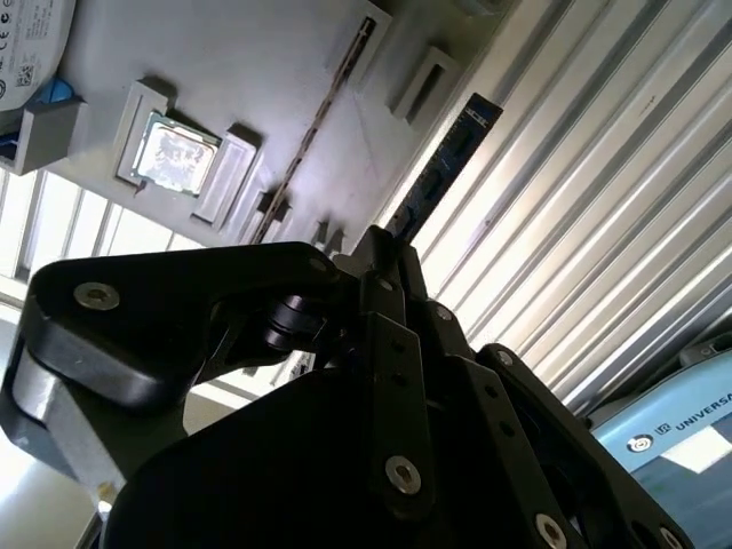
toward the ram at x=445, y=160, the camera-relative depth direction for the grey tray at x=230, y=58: closer
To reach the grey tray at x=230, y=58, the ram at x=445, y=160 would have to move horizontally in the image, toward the left.
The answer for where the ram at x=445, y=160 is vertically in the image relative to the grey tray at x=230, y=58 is down.
